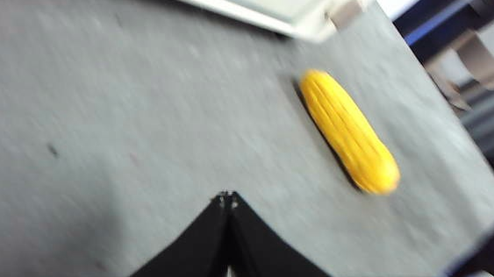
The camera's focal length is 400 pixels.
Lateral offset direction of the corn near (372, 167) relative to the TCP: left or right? Right, that's it.
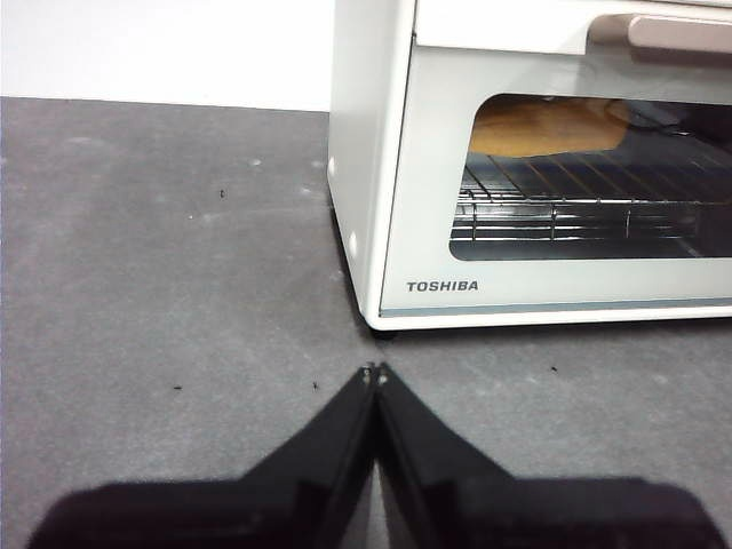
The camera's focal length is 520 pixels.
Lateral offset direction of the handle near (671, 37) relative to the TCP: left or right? Right, that's it.
